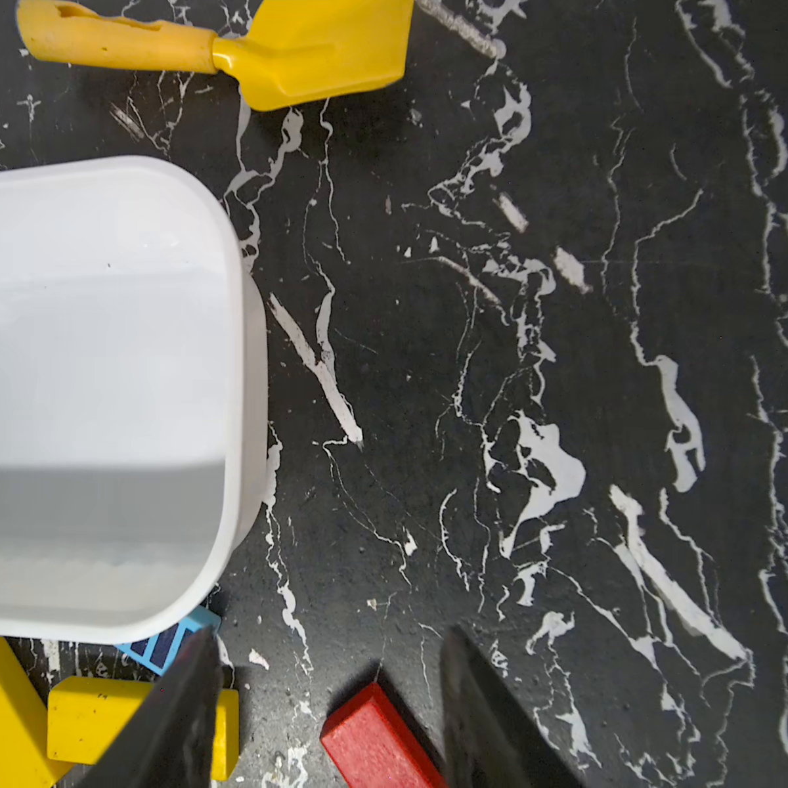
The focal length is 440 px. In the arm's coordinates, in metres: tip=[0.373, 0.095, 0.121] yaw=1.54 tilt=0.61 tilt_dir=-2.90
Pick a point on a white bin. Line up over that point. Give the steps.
White bin: pixel (238, 340)
Spot straight below the gripper: (377, 549)
Offset right in the image ~ -0.041 m
Offset up in the image ~ 0.075 m
Image right, in the arm's axes = (cos(yaw), sin(yaw)) = (cos(1.54), sin(1.54)) = (0.031, 1.000)
Image up, in the arm's axes = (-sin(yaw), cos(yaw)) = (-1.000, 0.031)
Move = offset right * image right + offset up * image up = -0.041 * (0.031, 1.000) + 0.075 * (-1.000, 0.031) = (-0.076, -0.039) m
Goal = tip + move = (0.373, 0.095) + (-0.076, -0.039) = (0.297, 0.056) m
Distance to move = sqrt((-0.076)**2 + (-0.039)**2) = 0.085 m
Lined up already (within 0.02 m)? 0.085 >= 0.02, so no
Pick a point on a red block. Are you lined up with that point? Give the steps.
Red block: pixel (373, 744)
Spot straight below the gripper: (377, 549)
Offset right in the image ~ -0.001 m
Offset up in the image ~ -0.070 m
Image right, in the arm's axes = (cos(yaw), sin(yaw)) = (cos(1.54), sin(1.54)) = (0.031, 1.000)
Image up, in the arm's axes = (-sin(yaw), cos(yaw)) = (-1.000, 0.031)
Move = offset right * image right + offset up * image up = -0.001 * (0.031, 1.000) + (-0.070) * (-1.000, 0.031) = (0.070, -0.003) m
Goal = tip + move = (0.373, 0.095) + (0.070, -0.003) = (0.443, 0.092) m
Distance to move = sqrt(0.070**2 + (-0.003)**2) = 0.070 m
Lined up (within 0.02 m)? 0.070 >= 0.02, so no
